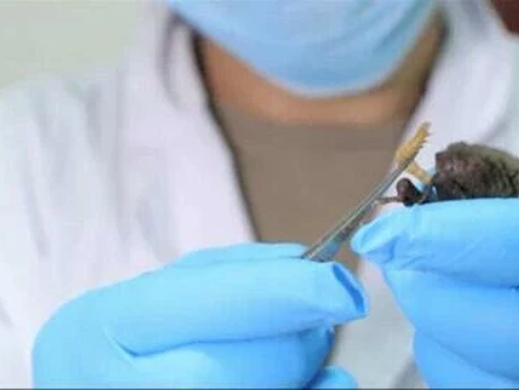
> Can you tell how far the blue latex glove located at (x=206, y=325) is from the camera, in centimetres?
54.4 centimetres
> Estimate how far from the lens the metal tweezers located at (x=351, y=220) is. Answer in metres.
0.530 metres
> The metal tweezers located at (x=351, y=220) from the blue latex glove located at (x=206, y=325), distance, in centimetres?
5.6 centimetres
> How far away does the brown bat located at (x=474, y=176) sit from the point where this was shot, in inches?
21.7 inches
